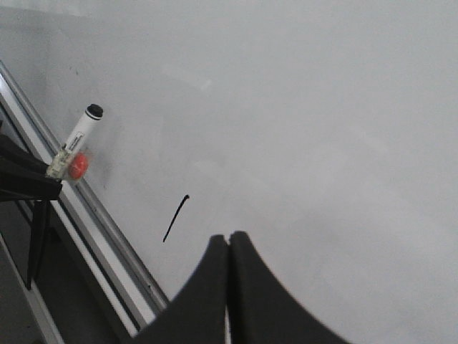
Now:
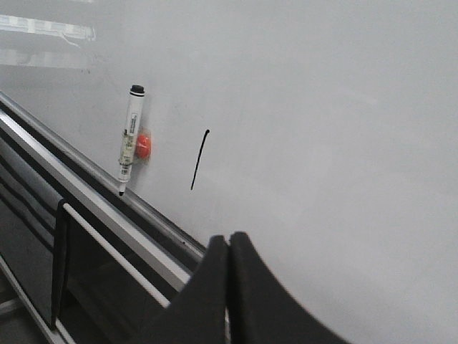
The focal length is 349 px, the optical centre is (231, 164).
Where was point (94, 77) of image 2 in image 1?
[81, 80]
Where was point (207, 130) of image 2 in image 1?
[187, 196]
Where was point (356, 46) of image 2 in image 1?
[355, 196]
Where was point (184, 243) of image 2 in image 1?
[149, 286]
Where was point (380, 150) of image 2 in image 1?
[355, 310]
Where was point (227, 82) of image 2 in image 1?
[214, 158]
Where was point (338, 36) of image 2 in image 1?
[339, 176]
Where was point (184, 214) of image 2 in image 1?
[154, 260]
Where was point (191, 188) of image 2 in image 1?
[163, 241]
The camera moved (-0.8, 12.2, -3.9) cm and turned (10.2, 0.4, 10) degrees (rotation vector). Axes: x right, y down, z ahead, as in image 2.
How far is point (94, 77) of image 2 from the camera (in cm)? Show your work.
Match in image 1: (81, 80)
Lens distortion: small
Without the rotation = (81, 80) rotated by (-10.2, -0.4, -10) degrees = (74, 170)
Disparity in y = 170 - 77 = 93 px
Pixels from centre = 170 - 164 = 6 px
Depth = (focal length · move down - pixels from centre · move ahead) / disparity = (349 · 12.2 - 6 · (-3.9)) / 93 = (4257.8 - (-23.4)) / 93 = 4281.2 / 93 = 46.0 cm
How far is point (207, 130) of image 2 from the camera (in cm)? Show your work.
Match in image 1: (187, 196)
Lens distortion: small
Without the rotation = (187, 196) rotated by (-10.2, -0.4, -10) degrees = (195, 268)
Disparity in y = 268 - 130 = 138 px
Pixels from centre = 268 - 164 = 104 px
Depth = (focal length · move down - pixels from centre · move ahead) / disparity = (349 · 12.2 - 104 · (-3.9)) / 138 = (4257.8 - (-405.6)) / 138 = 4663.4 / 138 = 33.8 cm
